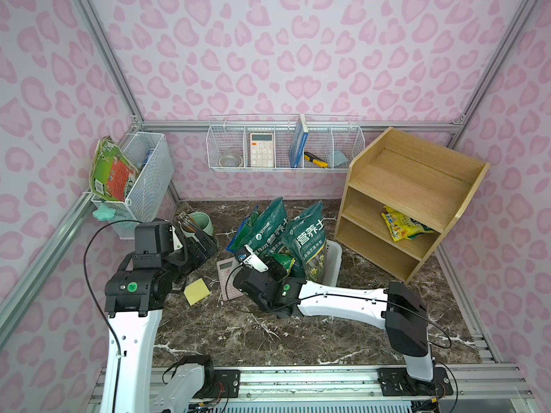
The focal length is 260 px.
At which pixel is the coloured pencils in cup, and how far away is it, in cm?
(189, 223), 93.3 cm
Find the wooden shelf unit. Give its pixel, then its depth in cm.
(403, 194), 79.5 cm
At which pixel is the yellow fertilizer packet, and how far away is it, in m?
(401, 226), 0.864 m
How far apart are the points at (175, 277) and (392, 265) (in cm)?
78.8
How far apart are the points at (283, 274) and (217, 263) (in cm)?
38.4
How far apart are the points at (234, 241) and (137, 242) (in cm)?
35.6
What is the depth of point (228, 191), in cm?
124.4
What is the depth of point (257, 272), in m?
0.592
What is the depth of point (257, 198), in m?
1.255
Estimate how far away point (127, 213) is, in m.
0.729
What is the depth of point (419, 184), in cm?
82.5
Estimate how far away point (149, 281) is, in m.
0.406
